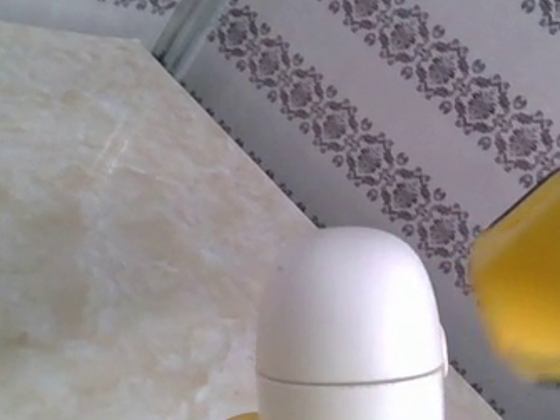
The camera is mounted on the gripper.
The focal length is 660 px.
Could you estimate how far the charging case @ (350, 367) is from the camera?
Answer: 6.3cm
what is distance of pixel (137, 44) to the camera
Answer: 82.4cm
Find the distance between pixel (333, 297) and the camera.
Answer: 6.6cm
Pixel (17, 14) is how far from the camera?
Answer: 69.4cm
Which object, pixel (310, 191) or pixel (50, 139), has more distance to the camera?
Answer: pixel (310, 191)
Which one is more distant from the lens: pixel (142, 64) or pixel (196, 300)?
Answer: pixel (142, 64)
